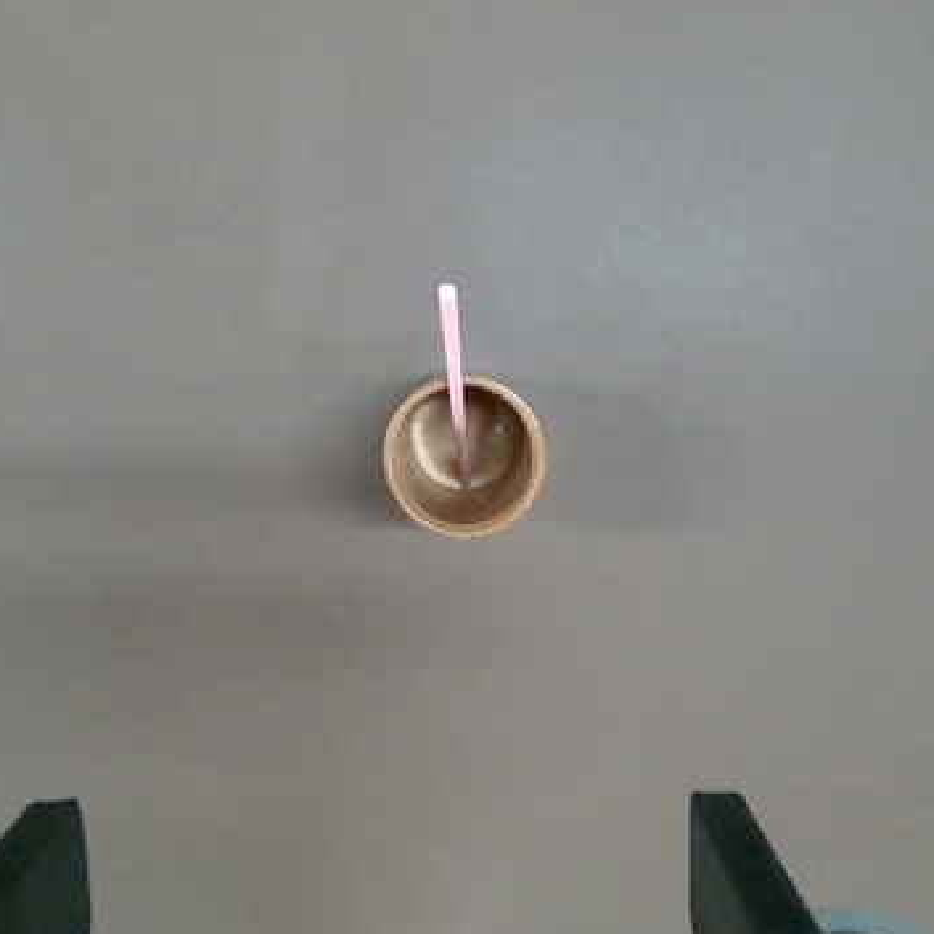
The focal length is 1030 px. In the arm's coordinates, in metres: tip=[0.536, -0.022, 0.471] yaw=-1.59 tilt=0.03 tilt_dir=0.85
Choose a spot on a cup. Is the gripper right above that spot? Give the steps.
Cup: pixel (488, 504)
Spot straight below the gripper: (450, 472)
Error right in the picture ≈ 0.021 m
Error up in the picture ≈ -0.011 m
Picture right, in the arm's axes = (cos(yaw), sin(yaw)) = (cos(-1.59), sin(-1.59)) = (-0.019, -1.000)
Picture up, in the arm's axes = (-sin(yaw), cos(yaw)) = (1.000, -0.019)
Move = error right · picture right + error up · picture up = 0.021 · (-0.019, -1.000) + (-0.011) · (1.000, -0.019) = (-0.011, -0.021) m
Goal = tip + move = (0.536, -0.022) + (-0.011, -0.021) = (0.525, -0.043) m
Distance to move = √((-0.011)² + (-0.021)²) = 0.024 m
Lined up (within 0.02 m)? 0.024 ≥ 0.02, so no
